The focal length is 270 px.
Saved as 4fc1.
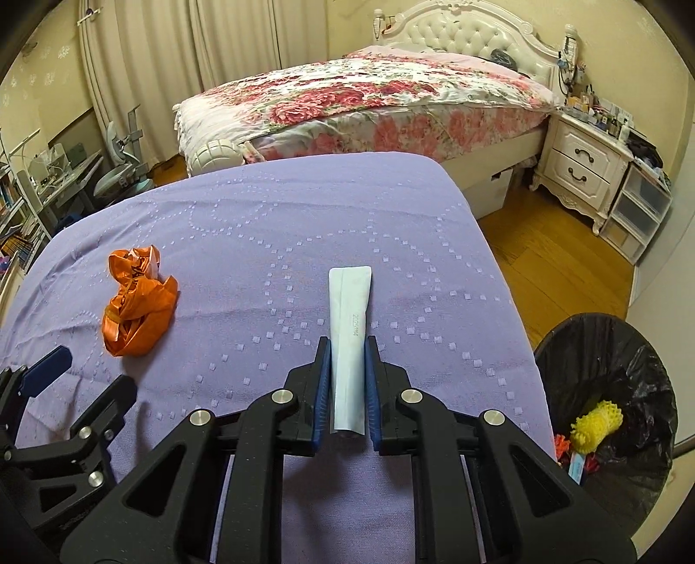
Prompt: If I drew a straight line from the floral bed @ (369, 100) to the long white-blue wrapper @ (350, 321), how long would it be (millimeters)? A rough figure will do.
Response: approx 560 millimeters

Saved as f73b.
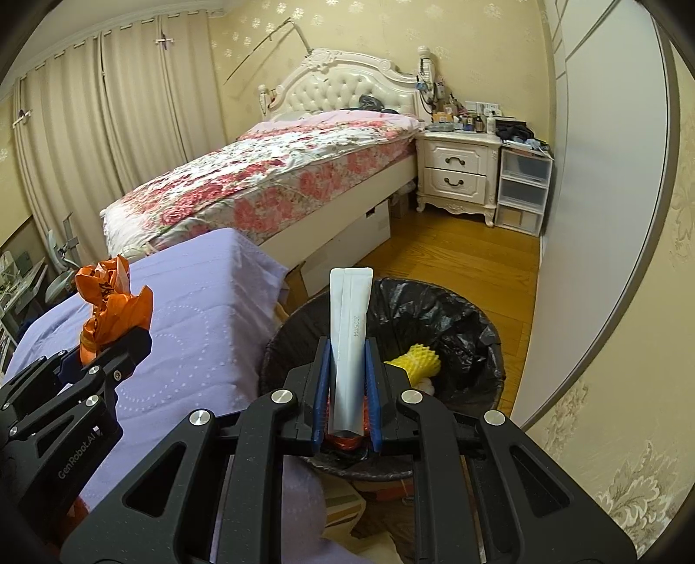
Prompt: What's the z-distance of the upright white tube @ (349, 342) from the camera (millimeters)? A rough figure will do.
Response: I'd estimate 123 millimeters.

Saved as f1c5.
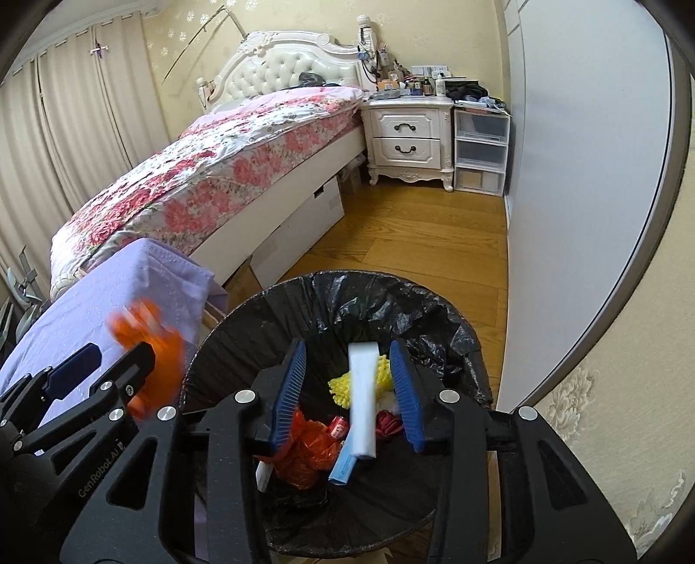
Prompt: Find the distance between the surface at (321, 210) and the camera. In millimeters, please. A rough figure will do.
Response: It's 1286 millimeters away.

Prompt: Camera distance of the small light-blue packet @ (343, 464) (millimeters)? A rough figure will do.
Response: I'd say 211 millimeters.

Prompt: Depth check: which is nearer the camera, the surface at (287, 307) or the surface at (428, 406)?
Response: Going with the surface at (428, 406).

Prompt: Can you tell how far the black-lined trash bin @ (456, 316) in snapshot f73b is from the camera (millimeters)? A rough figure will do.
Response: Somewhere near 332 millimeters.

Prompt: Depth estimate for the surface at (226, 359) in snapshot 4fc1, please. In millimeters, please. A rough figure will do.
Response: Maybe 128 millimeters.

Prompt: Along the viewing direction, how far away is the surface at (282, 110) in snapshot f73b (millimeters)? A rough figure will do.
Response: Depth: 2310 millimeters.

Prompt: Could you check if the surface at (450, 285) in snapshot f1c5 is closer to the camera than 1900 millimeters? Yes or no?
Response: Yes

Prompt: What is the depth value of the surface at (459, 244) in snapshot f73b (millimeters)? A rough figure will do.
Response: Roughly 1431 millimeters from the viewpoint.

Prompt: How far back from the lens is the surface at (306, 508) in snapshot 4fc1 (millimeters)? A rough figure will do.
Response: Close to 79 millimeters.

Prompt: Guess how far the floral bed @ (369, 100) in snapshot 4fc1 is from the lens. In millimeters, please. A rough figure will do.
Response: Around 499 millimeters.

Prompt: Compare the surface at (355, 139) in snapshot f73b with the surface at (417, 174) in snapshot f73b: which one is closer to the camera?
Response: Closer: the surface at (355, 139) in snapshot f73b

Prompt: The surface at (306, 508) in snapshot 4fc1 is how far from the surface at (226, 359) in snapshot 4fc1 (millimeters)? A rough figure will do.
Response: approx 85 millimeters

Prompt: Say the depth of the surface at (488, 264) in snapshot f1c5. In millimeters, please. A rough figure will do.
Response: Roughly 1031 millimeters from the viewpoint.

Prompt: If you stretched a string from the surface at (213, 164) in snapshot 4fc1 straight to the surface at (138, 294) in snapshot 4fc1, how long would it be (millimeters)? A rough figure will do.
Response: About 288 millimeters, straight-line.

